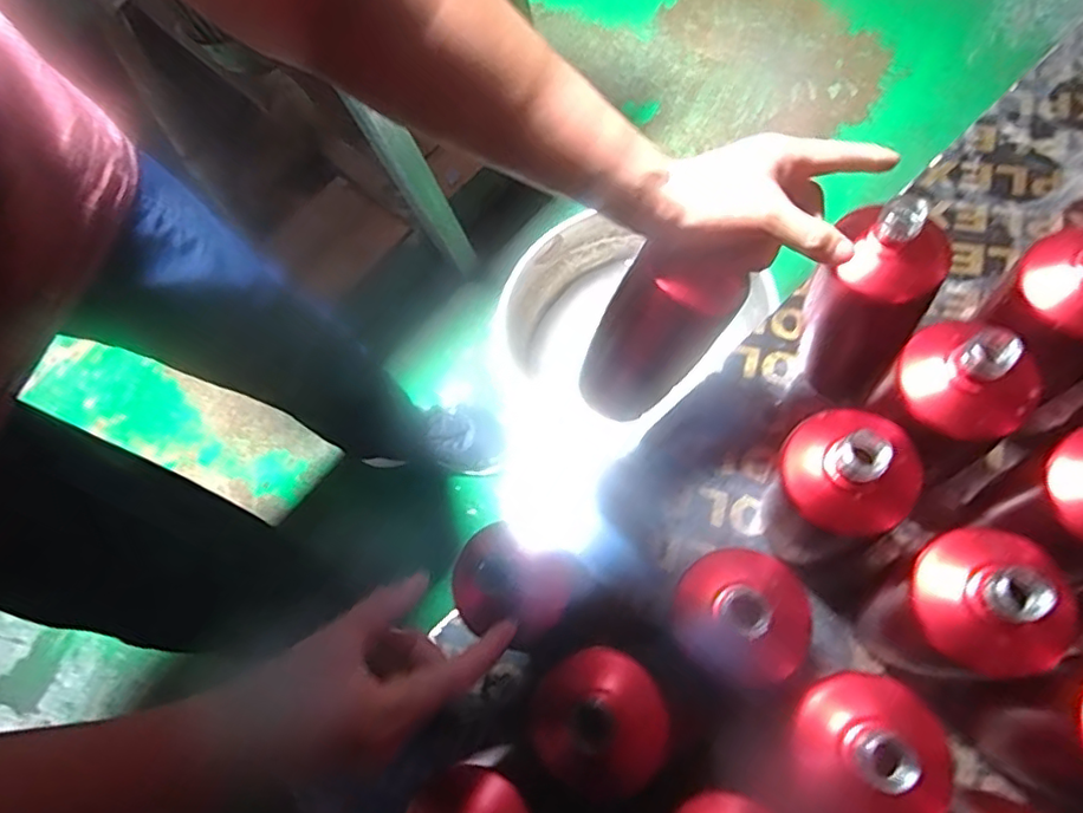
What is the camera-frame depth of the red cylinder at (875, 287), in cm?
51.1
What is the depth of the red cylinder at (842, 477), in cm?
46.3
